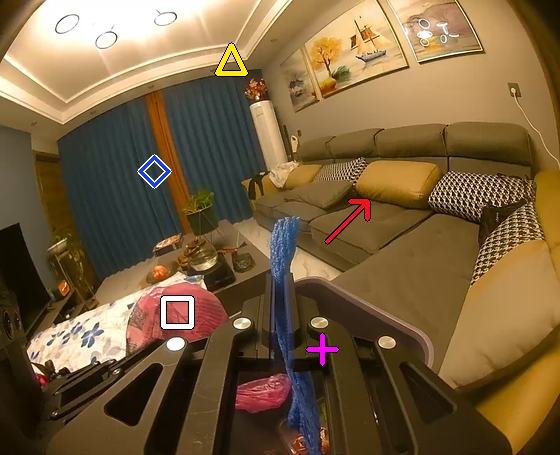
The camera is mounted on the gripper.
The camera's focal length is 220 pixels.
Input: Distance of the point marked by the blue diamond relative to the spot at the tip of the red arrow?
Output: ~2.81 m
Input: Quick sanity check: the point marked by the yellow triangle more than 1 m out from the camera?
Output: Yes
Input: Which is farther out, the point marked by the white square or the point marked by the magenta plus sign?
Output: The point marked by the white square
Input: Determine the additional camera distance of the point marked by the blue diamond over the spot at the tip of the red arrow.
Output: ~1.20 m
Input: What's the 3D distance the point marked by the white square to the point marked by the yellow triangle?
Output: ~3.46 m
